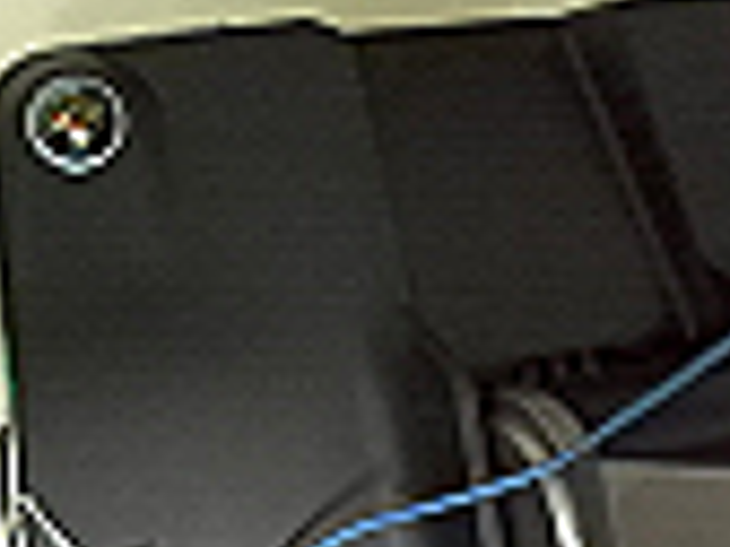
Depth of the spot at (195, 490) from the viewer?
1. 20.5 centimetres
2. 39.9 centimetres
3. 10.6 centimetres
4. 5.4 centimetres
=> 2. 39.9 centimetres
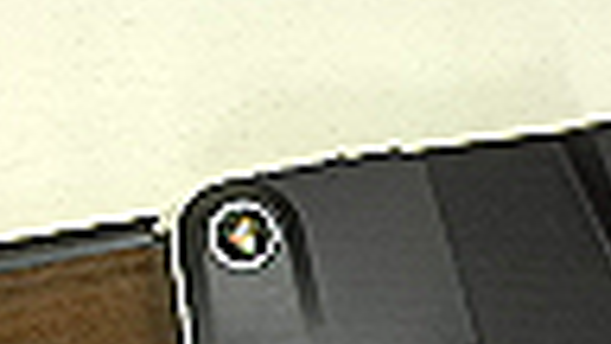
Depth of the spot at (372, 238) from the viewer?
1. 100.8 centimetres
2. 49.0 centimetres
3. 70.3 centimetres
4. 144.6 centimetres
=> 2. 49.0 centimetres
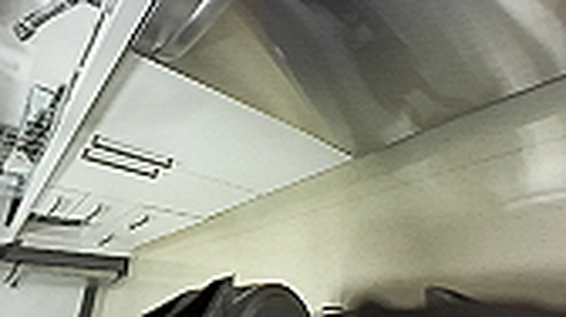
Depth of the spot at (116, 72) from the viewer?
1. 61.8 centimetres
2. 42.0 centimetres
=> 1. 61.8 centimetres
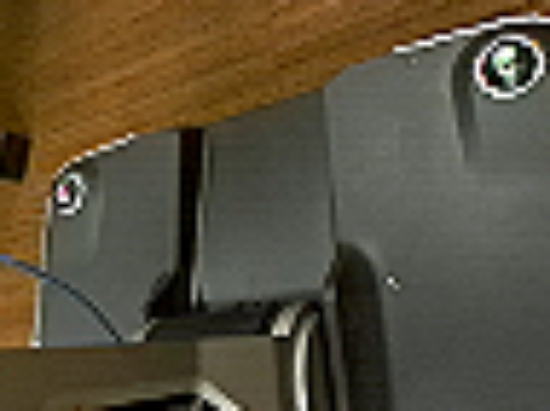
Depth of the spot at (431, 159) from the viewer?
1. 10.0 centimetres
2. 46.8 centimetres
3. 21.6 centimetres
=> 2. 46.8 centimetres
